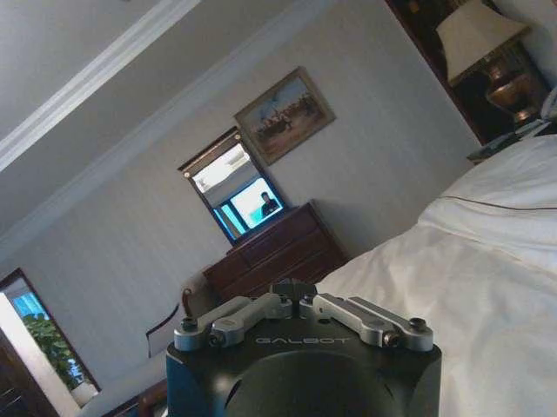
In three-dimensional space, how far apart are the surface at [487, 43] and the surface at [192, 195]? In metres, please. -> 2.661 m.
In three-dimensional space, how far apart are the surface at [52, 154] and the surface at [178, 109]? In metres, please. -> 1.171 m.
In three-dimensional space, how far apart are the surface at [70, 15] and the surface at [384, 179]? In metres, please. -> 2.635 m.
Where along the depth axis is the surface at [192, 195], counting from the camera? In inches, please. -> 135.1 in.
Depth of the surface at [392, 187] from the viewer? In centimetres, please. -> 315.0 cm.
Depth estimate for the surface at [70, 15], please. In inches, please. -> 75.1 in.
